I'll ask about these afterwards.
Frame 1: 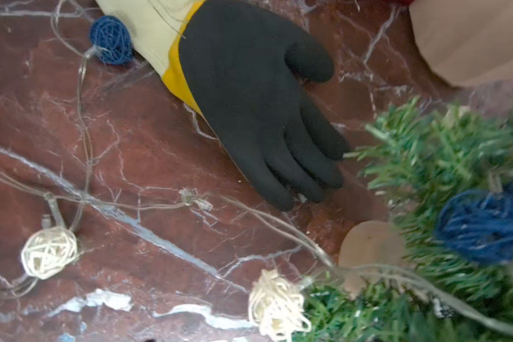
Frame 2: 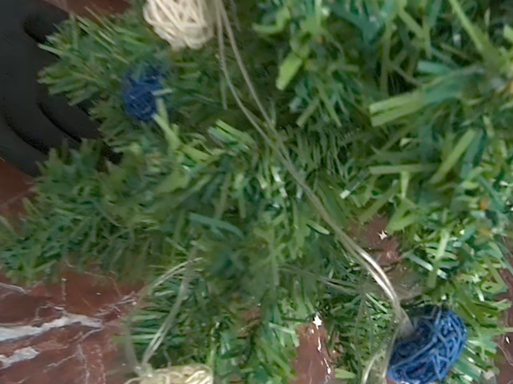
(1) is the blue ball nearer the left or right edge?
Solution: Right.
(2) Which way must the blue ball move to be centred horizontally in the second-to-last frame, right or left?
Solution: Right.
